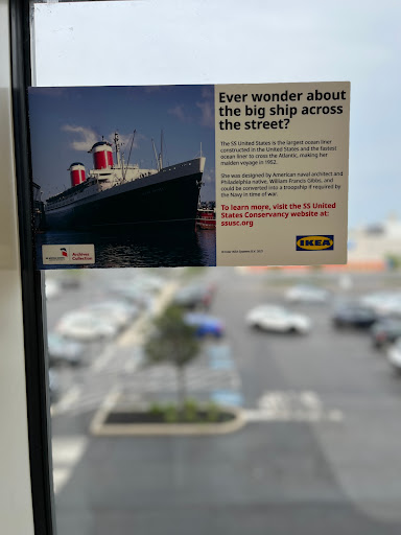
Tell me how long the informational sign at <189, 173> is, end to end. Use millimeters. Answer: 252
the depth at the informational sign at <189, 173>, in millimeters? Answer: 630
